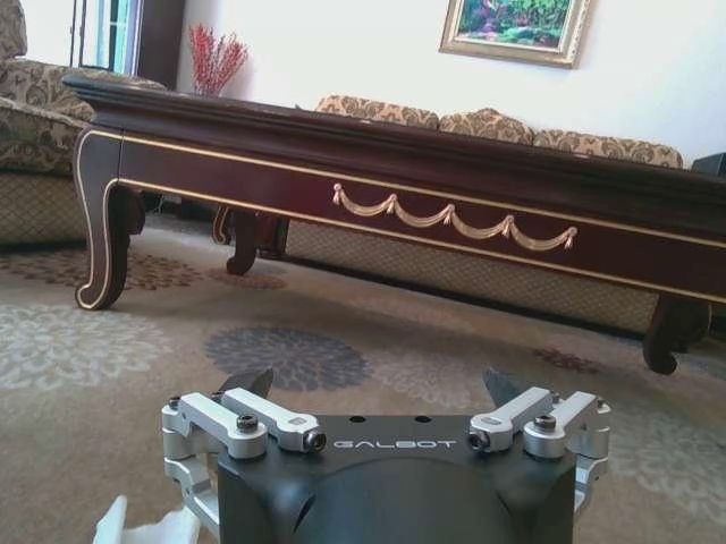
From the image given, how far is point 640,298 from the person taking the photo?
1820 mm

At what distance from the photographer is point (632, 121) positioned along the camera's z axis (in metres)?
2.576

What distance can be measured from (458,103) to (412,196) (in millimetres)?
2210

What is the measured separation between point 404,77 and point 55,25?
233.8 cm

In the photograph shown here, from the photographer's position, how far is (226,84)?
3081 millimetres

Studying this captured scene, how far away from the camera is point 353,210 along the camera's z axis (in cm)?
87.7

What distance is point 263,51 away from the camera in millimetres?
3008

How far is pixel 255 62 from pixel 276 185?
2.537 m

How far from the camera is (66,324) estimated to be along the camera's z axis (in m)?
0.930

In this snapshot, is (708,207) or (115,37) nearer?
(708,207)

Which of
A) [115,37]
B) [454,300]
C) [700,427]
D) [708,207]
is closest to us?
[708,207]

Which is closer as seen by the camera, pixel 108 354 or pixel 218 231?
pixel 108 354

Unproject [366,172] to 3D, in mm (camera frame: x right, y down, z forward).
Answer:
(18, -198, 858)

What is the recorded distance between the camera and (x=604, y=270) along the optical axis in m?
0.794

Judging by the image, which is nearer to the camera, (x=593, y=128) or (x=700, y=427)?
(x=700, y=427)

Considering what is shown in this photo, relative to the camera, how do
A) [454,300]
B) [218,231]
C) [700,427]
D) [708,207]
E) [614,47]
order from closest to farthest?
[708,207] < [700,427] < [454,300] < [218,231] < [614,47]

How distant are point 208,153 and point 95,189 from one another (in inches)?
11.73

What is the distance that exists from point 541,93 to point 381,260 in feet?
5.146

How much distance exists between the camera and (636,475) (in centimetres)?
74.5

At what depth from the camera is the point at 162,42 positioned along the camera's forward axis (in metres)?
2.933

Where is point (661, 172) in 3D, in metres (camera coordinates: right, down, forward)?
(0.495, -0.167, 0.716)

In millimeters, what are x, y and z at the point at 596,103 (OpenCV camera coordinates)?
(1411, -1017, 2609)

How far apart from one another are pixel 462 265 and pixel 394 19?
5.908 feet
